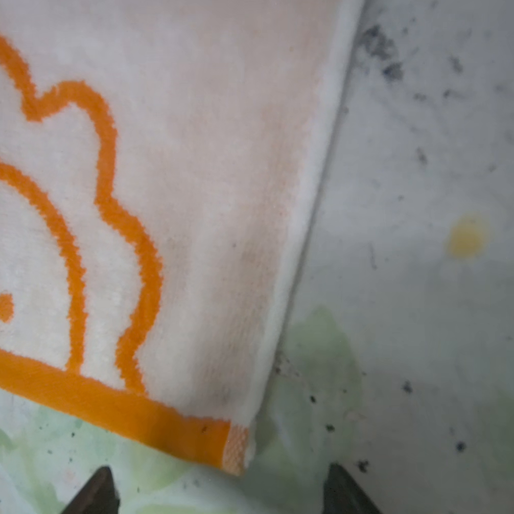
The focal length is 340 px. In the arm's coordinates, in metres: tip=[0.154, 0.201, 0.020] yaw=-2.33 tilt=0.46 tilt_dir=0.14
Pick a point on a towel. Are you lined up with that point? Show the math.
Towel: pixel (32, 148)
Where the gripper would land: (228, 460)
Gap right in the picture ~ -0.066 m
Gap up in the picture ~ 0.089 m
Picture right, in the arm's axes = (cos(yaw), sin(yaw)) = (cos(-2.33), sin(-2.33)) = (-0.688, -0.725)
Picture up, in the arm's axes = (-sin(yaw), cos(yaw)) = (0.725, -0.688)
Move = gap right * picture right + gap up * picture up = -0.066 * (-0.688, -0.725) + 0.089 * (0.725, -0.688) = (0.110, -0.013) m
Target = tip + move = (0.154, 0.201) + (0.110, -0.013) = (0.264, 0.188) m
Length of the move = sqrt(0.110**2 + (-0.013)**2) = 0.111 m
Lined up (within 0.02 m)? 0.111 >= 0.02, so no
